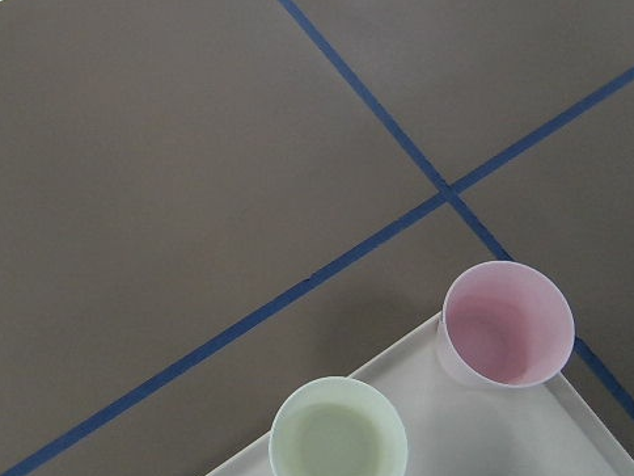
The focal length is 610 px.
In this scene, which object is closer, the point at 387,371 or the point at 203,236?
the point at 387,371

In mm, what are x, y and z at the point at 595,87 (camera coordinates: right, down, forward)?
(237, -129, 527)

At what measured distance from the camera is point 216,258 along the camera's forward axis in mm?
471

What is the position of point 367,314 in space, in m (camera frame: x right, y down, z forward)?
(0.037, 0.056, 0.456)

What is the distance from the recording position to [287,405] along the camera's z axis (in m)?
0.38

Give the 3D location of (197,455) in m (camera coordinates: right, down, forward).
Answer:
(-0.083, 0.150, 0.420)

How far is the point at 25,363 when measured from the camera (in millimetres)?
442

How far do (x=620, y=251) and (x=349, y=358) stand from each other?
223 millimetres

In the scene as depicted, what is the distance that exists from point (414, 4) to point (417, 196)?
193 millimetres

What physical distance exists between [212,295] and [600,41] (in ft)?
1.32

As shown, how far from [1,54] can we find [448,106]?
40.4 centimetres

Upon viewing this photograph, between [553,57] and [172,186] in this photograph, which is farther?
[553,57]

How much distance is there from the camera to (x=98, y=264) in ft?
1.54

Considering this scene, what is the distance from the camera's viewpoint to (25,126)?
0.51 meters

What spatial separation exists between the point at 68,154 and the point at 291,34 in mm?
222

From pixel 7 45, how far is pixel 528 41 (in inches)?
18.57

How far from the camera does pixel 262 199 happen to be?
48.9 cm

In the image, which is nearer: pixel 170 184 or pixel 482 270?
pixel 482 270

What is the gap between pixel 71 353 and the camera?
0.45m

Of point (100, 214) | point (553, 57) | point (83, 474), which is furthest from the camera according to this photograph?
point (553, 57)

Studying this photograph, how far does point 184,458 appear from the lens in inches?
16.50

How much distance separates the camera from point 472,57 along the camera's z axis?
0.54m

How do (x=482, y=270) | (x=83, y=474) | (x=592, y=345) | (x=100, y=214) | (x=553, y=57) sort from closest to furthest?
1. (x=482, y=270)
2. (x=83, y=474)
3. (x=592, y=345)
4. (x=100, y=214)
5. (x=553, y=57)
